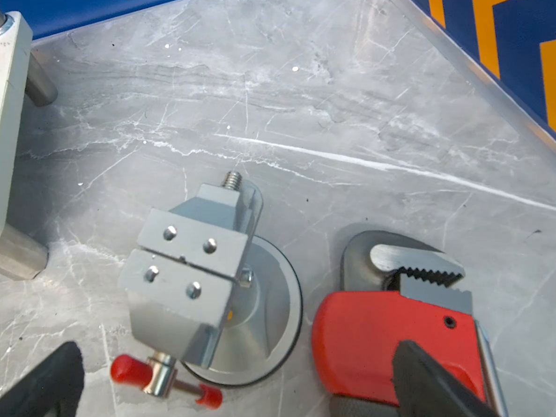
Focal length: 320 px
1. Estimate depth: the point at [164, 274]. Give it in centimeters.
The depth is 9.8 cm.
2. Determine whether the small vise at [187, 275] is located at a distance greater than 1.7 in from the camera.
yep
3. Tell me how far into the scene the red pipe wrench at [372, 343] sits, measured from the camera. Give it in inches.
About 5.7 in from the camera.
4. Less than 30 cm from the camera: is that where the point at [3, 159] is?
yep
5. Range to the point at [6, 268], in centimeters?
16.7 cm.
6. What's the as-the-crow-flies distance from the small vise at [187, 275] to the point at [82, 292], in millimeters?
Around 125 mm.
